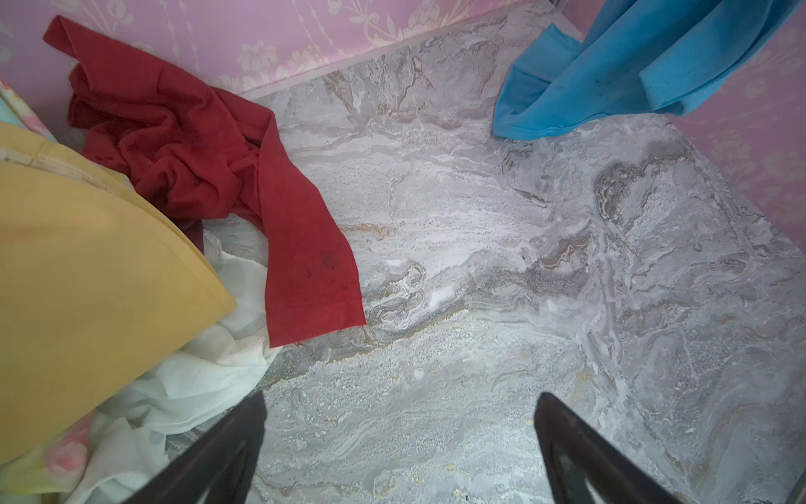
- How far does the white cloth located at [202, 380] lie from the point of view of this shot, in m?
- The white cloth located at [202, 380] is at a depth of 0.247 m.
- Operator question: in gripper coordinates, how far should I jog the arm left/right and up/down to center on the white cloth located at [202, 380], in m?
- Aligning the claw with the white cloth located at [202, 380] in the gripper frame takes 0.170 m to the left and 0.121 m down.
